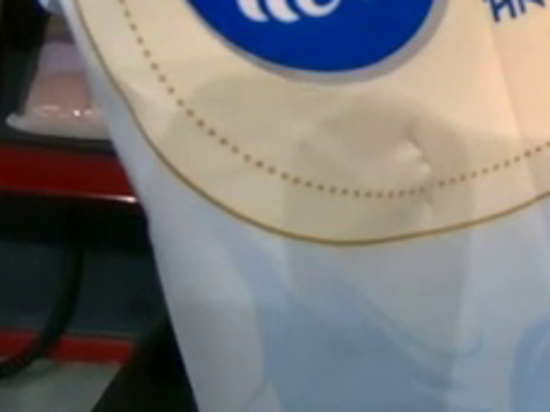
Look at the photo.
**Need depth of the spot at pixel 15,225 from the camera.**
Close to 110.9 cm.

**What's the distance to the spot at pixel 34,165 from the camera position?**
Around 71.2 cm.

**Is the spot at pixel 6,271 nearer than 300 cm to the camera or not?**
Yes.

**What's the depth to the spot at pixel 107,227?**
Its depth is about 110.6 cm.

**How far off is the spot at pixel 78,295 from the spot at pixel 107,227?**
Close to 9.4 cm.

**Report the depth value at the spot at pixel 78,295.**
Looks like 107.5 cm.

